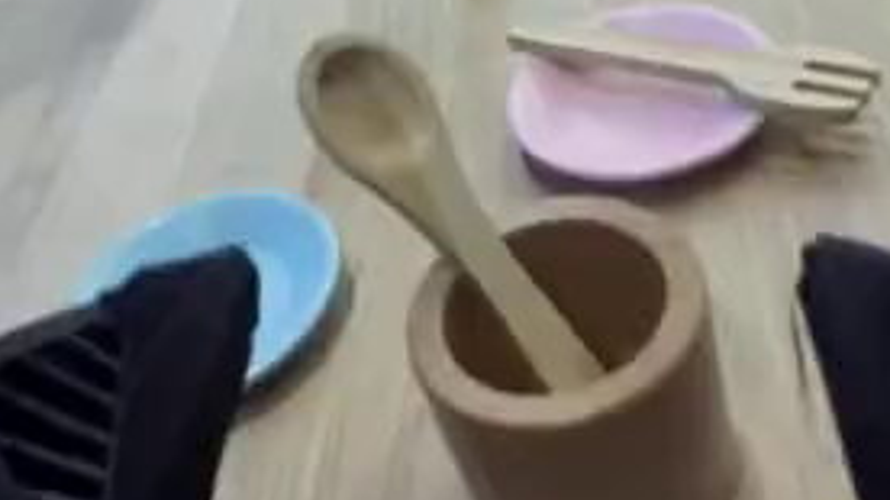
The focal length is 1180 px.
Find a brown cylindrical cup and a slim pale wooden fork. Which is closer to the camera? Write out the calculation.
Brown cylindrical cup: pixel (604, 462), depth ~ 20.9 cm
Slim pale wooden fork: pixel (810, 85), depth ~ 31.5 cm
Depths: 20.9 < 31.5
Closer: brown cylindrical cup
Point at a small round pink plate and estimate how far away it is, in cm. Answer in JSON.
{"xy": [611, 124], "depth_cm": 34.0}
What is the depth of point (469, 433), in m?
0.21
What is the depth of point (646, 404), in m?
0.20
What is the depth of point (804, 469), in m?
0.25
